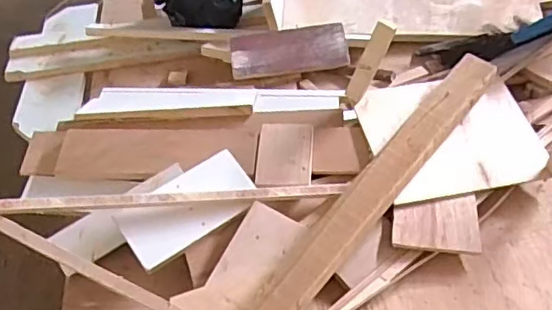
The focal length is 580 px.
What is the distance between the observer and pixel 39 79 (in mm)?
1229

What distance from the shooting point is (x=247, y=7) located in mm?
1260

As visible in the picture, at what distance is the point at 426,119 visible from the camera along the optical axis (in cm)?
86.6

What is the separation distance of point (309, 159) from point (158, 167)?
23.1cm

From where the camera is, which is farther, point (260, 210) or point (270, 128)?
point (270, 128)

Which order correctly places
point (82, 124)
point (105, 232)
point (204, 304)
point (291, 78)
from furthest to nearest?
point (291, 78), point (82, 124), point (105, 232), point (204, 304)

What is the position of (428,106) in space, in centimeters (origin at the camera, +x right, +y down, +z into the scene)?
(23.3, -7.4, 89.0)

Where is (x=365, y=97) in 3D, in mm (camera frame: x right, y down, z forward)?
(146, -94, 957)

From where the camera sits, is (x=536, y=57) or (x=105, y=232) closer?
(x=105, y=232)

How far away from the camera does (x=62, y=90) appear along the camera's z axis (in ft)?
3.951

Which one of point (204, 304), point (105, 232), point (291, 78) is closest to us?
point (204, 304)

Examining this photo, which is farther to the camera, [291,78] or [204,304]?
[291,78]

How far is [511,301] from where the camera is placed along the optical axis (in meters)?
0.766

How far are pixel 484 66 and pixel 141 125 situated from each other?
561 millimetres

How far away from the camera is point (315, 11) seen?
124.1cm

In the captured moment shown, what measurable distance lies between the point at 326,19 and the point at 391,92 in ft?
1.100

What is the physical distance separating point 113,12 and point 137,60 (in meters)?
0.260

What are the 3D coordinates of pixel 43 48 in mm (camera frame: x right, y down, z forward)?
(-513, -236, 1300)

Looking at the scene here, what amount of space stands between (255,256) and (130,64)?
0.627 m

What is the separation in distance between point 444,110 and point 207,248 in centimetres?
40.3

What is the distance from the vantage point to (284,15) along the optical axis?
4.052 feet

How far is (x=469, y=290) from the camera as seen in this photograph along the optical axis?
78.3cm

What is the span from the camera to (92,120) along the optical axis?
97.6cm
